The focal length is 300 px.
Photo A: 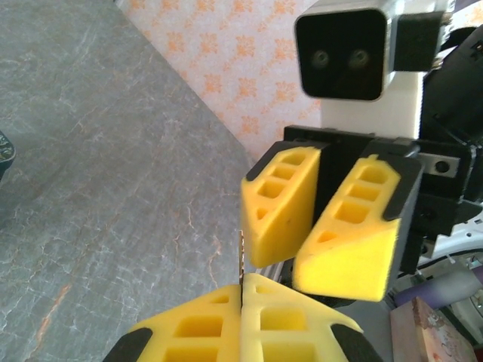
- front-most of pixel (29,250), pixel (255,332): Pixel (255,332).
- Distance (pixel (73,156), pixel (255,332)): 40.3 centimeters.
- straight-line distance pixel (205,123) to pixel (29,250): 46.1 centimeters.
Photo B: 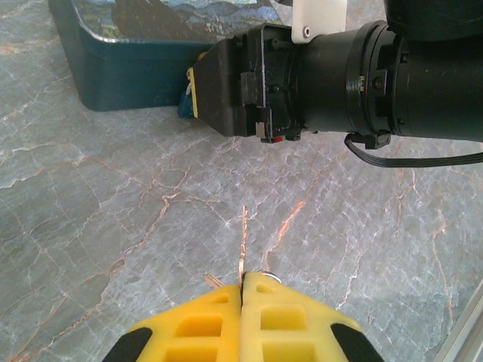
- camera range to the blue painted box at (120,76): 19.9 centimeters.
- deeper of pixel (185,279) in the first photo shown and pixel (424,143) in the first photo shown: Pixel (185,279) in the first photo shown.
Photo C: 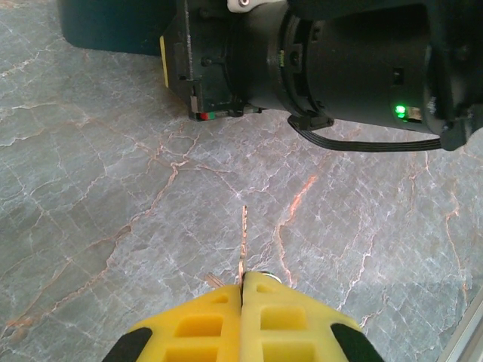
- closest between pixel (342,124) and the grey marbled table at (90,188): The grey marbled table at (90,188).
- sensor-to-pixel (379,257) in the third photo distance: 27.6 centimeters.
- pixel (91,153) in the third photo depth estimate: 19.2 centimeters.
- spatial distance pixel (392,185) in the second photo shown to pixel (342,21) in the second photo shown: 25.4 centimeters.
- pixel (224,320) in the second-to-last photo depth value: 6.8 centimeters.
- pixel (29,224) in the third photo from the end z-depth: 30.8 centimeters.
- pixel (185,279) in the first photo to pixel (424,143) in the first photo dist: 34.2 centimeters.
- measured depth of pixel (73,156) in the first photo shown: 39.1 centimeters.
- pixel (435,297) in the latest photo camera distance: 29.0 centimeters.
